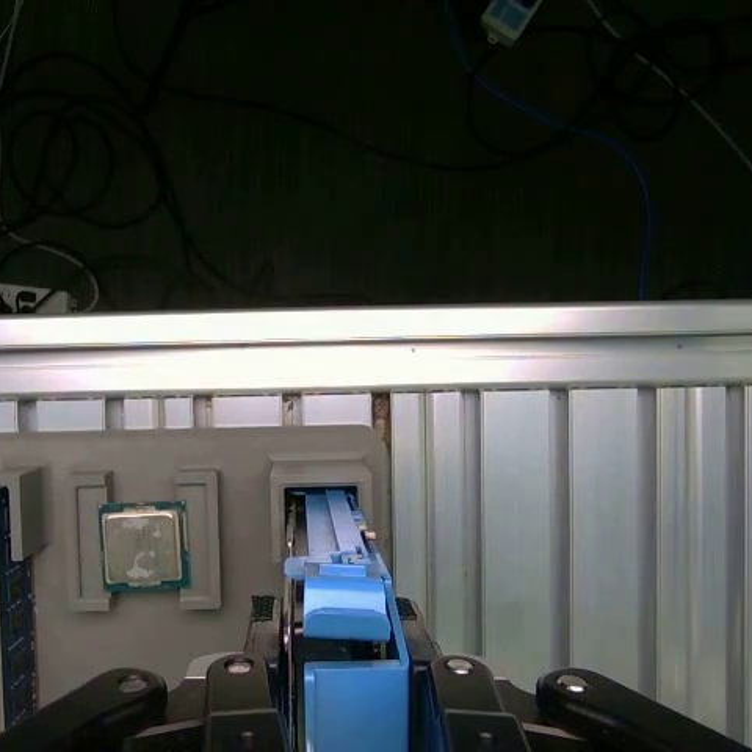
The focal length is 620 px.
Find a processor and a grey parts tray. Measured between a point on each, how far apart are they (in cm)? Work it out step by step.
Processor: pixel (144, 547), depth ≈ 25.8 cm
Grey parts tray: pixel (221, 456), depth ≈ 27.0 cm
Offset across the image ≈ 4.8 cm
Depth offset = 27.0 - 25.8 = 1.2 cm
Straight-line distance = √(offset across the image² + depth offset²) = √(4.8² + 1.2²) = 4.9 cm
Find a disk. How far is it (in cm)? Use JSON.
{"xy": [343, 685], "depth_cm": 11.3}
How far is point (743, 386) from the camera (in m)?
0.28
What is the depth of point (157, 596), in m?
0.27
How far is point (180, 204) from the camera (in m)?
1.09
